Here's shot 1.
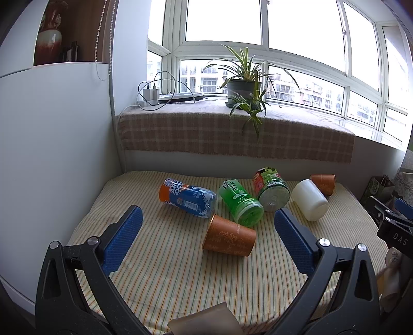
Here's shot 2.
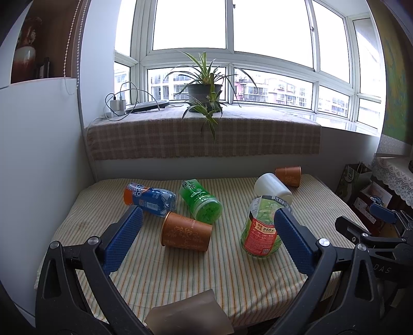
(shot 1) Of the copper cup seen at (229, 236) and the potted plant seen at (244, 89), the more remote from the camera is the potted plant.
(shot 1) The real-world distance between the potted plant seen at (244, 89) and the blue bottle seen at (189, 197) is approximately forty-four centimetres.
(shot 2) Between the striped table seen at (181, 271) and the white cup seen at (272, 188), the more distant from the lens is the white cup.
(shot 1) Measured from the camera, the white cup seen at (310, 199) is thirty-two centimetres away.
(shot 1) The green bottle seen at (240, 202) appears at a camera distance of thirty-two centimetres.
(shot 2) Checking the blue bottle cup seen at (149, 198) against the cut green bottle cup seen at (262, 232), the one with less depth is the cut green bottle cup.
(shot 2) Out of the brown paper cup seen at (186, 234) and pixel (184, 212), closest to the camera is the brown paper cup seen at (186, 234).
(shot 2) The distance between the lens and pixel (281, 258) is twenty-five centimetres.
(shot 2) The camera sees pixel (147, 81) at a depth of one hundred ten centimetres.
